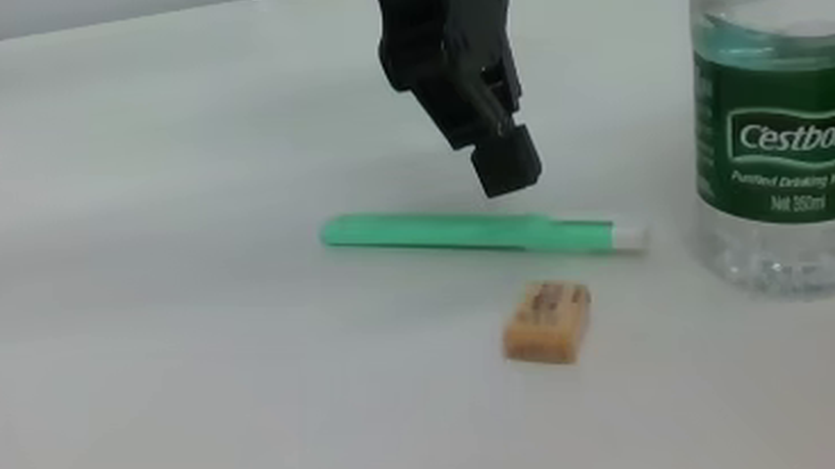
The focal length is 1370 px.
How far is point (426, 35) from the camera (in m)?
0.45
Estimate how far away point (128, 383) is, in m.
0.45
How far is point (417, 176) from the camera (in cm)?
59.4
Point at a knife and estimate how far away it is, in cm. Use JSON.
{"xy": [481, 233], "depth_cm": 51.7}
